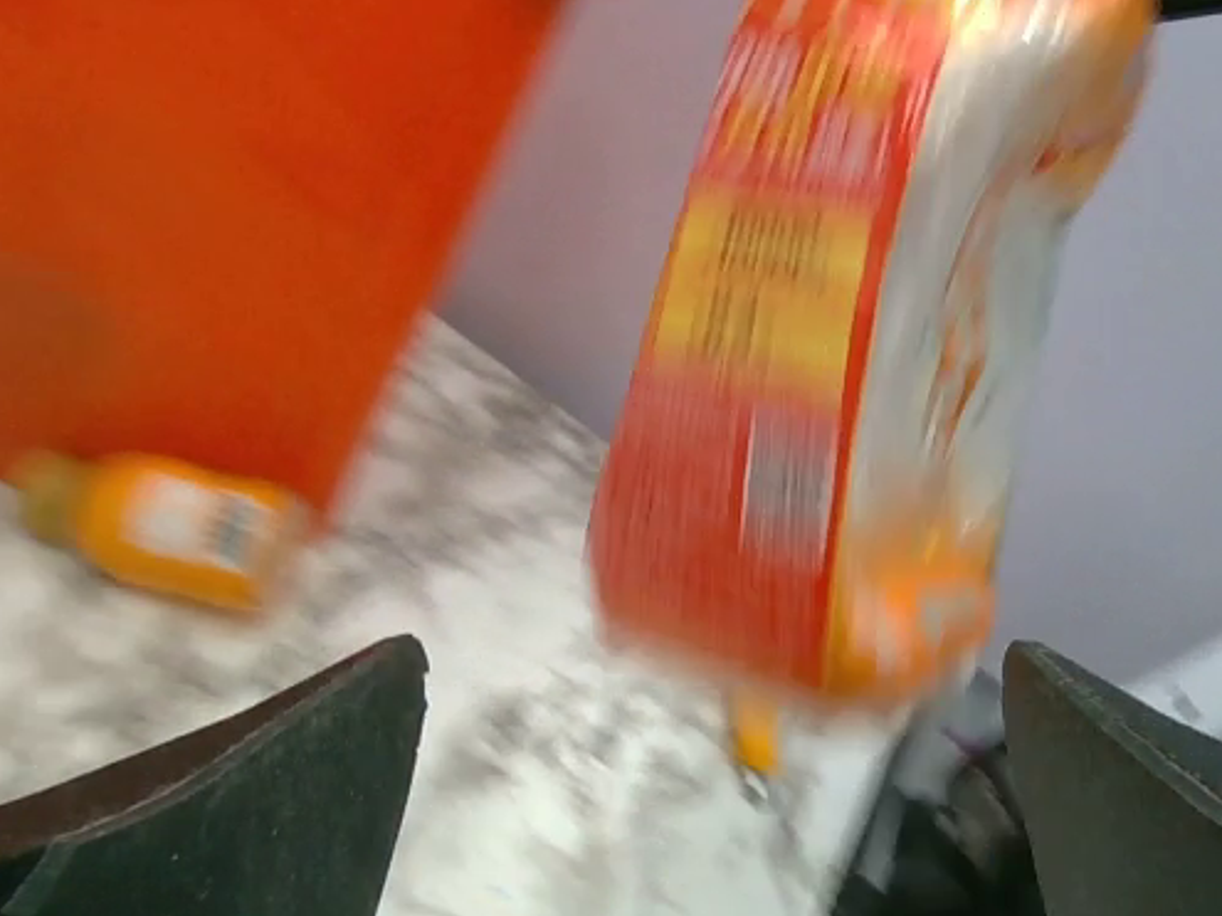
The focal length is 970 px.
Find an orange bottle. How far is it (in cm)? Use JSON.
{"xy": [181, 529], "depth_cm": 44.4}
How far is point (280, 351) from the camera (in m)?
0.45
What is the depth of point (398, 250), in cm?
42.6
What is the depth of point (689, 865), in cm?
52.3
